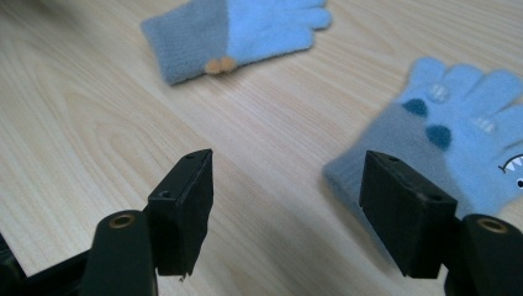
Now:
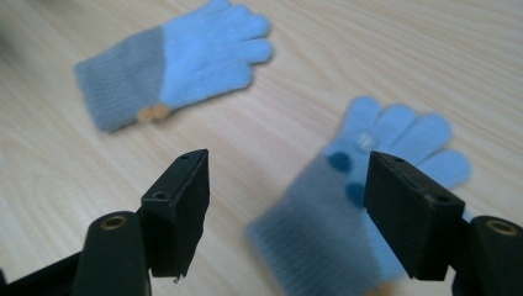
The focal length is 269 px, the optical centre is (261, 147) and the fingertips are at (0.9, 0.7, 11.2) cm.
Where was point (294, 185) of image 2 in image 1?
[368, 131]
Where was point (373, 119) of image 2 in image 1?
[440, 75]
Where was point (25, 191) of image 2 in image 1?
[88, 137]
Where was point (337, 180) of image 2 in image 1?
[415, 123]
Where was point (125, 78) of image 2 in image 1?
[191, 34]
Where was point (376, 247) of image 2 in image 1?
[464, 186]
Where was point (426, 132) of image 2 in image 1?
[498, 85]
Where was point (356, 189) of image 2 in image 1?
[436, 131]
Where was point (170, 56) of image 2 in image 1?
[234, 18]
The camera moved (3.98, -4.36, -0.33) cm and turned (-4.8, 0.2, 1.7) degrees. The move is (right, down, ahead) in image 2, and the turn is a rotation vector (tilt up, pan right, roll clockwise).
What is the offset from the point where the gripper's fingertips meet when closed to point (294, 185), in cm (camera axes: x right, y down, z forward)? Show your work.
In image 1: (368, 131)
Lens distortion: small
With the camera's turn undone = (368, 131) rotated by (4.8, -0.2, -1.7) degrees = (367, 105)
Disparity in y = 105 - 185 = -80 px
Pixels from centre = 105 - 147 = -42 px
Depth = (focal length * move down - pixels from centre * move ahead) / disparity = (269 * (-4.36) - (-42) * (-0.33)) / (-80) = (-1172.84 - 13.86) / (-80) = -1186.7 / (-80) = 14.8 cm
Right of the camera = (x - centre x) * depth / focal length = (294 - 261) * 14.8 / 269 = 1.8 cm
Down from the camera = (y - centre y) * depth / focal length = (185 - 147) * 14.8 / 269 = 2.1 cm
From the fingertips = (right, down, depth) - fingertips = (1.8, 2.1, 14.8) - (0.9, 0.7, 11.2) = (0.9, 1.4, 3.6) cm
Between the fingers? no
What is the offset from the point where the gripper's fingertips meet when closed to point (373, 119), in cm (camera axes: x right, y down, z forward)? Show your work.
In image 1: (440, 75)
Lens distortion: small
With the camera's turn undone = (440, 75) rotated by (4.8, -0.2, -1.7) degrees = (441, 45)
Disparity in y = 45 - 119 = -74 px
Pixels from centre = 45 - 147 = -102 px
Depth = (focal length * move down - pixels from centre * move ahead) / disparity = (269 * (-4.36) - (-102) * (-0.33)) / (-74) = (-1172.84 - 33.66) / (-74) = -1206.5 / (-74) = 16.3 cm
Right of the camera = (x - centre x) * depth / focal length = (373 - 261) * 16.3 / 269 = 6.8 cm
Down from the camera = (y - centre y) * depth / focal length = (119 - 147) * 16.3 / 269 = -1.7 cm
From the fingertips = (right, down, depth) - fingertips = (6.8, -1.7, 16.3) - (0.9, 0.7, 11.2) = (5.9, -2.4, 5.1) cm
Between the fingers? no
